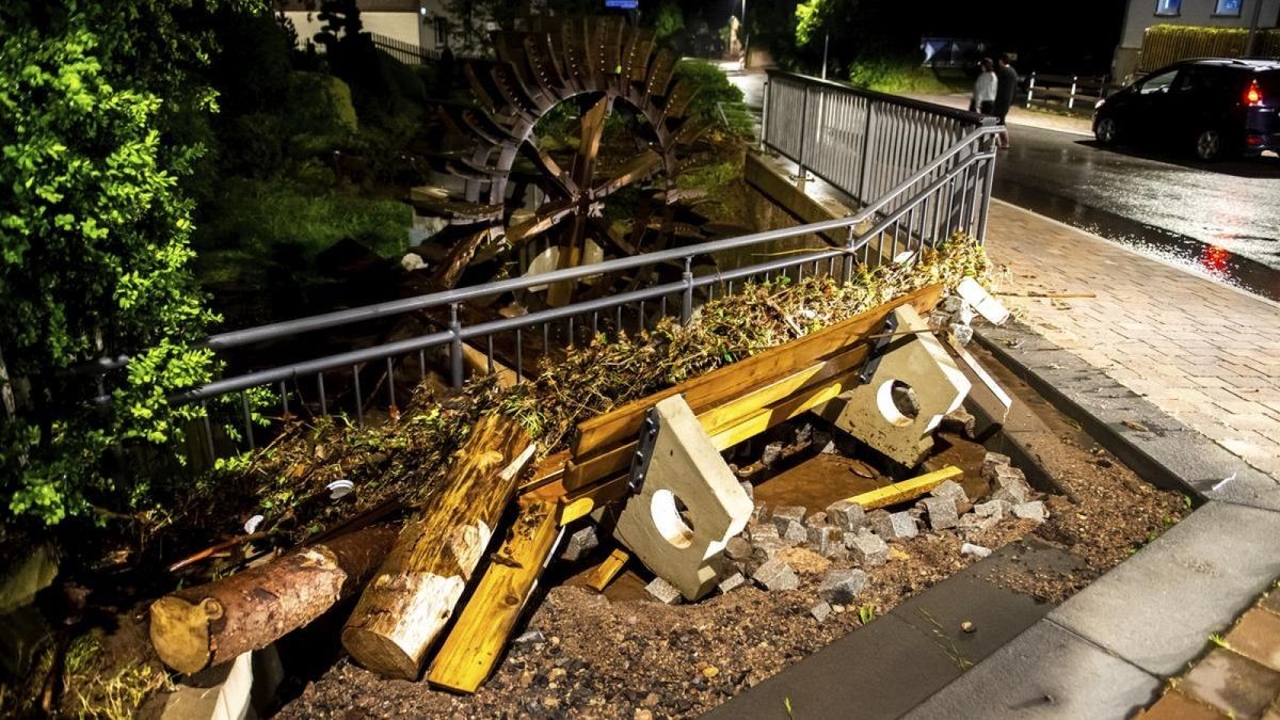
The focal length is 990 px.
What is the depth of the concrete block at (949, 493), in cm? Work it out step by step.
Opposite edges: (930, 491), (969, 502)
Real size ~ 21.0 cm
Apparent size = sqrt((969 - 930)**2 + (502 - 491)**2) = 41 px
Distance = focal length * real size / apparent size = 990 * 21.0 / 41 = 507.1 cm
